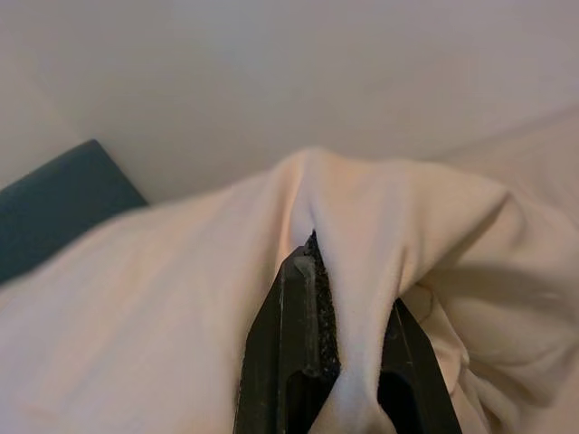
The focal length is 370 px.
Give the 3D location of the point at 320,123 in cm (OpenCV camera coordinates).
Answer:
(7.0, -21.6, 89.2)

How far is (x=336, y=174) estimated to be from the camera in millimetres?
114

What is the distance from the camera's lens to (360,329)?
2.59 inches

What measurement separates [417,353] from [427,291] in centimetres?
3.9

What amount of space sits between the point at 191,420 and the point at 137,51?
0.942 metres

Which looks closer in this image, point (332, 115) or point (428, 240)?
point (428, 240)

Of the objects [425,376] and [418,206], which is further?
[418,206]

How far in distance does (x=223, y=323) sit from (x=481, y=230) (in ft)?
0.232

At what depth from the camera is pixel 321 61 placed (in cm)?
81.9

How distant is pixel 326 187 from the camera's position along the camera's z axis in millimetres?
106

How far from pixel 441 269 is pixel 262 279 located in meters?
0.048

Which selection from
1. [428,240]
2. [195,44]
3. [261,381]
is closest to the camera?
[261,381]

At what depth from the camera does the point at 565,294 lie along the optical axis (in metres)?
0.099

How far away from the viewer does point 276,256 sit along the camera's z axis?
0.107m

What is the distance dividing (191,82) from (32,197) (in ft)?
1.485

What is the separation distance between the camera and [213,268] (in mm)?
110

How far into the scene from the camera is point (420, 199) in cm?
9.6

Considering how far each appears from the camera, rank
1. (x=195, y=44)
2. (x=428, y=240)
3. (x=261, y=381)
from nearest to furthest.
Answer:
1. (x=261, y=381)
2. (x=428, y=240)
3. (x=195, y=44)

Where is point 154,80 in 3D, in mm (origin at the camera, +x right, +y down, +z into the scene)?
(-331, -315, 876)

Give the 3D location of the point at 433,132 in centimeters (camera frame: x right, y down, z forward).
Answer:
(34.1, -19.2, 88.1)

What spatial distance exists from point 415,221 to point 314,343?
0.132ft

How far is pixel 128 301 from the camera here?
12.3 cm

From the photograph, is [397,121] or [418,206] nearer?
[418,206]
